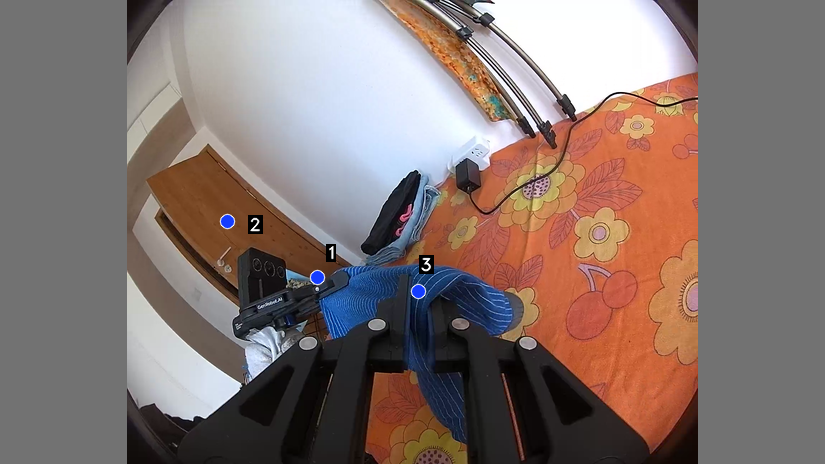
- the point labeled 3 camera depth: 10.5 cm.
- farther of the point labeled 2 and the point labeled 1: The point labeled 1.
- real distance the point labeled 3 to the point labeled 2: 174.7 cm.
